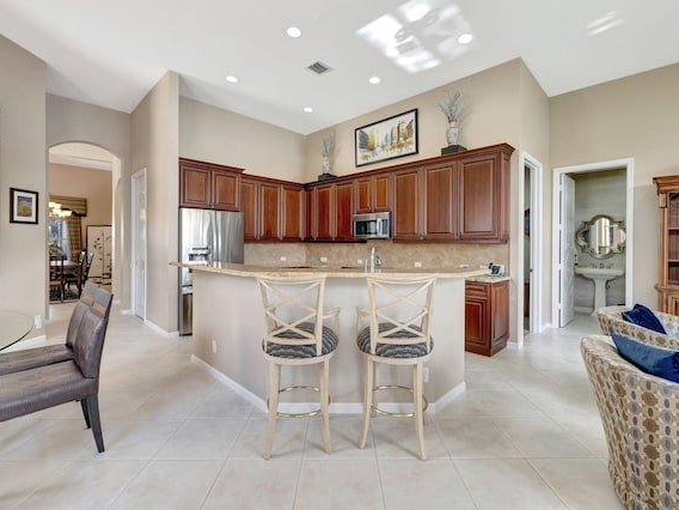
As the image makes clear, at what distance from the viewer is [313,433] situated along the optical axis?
2225mm

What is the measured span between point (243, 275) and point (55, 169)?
32.9ft

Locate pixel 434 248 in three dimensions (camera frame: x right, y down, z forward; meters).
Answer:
(1.44, -0.10, 4.89)

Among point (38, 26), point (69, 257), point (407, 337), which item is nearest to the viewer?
point (407, 337)

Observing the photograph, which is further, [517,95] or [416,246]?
[416,246]

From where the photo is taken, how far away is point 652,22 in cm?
326

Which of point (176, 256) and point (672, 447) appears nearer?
point (672, 447)

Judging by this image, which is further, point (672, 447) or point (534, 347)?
point (534, 347)

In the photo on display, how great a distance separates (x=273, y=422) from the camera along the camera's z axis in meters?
1.99

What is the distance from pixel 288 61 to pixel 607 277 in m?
6.41

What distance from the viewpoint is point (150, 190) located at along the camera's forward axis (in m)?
5.03

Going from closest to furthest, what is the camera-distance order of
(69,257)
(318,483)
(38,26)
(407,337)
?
(318,483) → (407,337) → (38,26) → (69,257)

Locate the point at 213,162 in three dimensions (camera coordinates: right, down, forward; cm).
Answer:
(-211, -156, 560)

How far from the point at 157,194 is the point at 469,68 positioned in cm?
462

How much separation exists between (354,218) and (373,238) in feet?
1.61

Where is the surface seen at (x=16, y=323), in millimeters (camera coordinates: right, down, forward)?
(-2093, 447, 2198)

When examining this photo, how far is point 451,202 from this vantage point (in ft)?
14.3

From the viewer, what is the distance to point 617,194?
588cm

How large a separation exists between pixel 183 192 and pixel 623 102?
610 cm

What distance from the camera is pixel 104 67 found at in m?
4.39

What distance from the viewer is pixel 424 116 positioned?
4958 millimetres

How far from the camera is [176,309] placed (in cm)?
459

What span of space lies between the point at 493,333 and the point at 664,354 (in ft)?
8.07
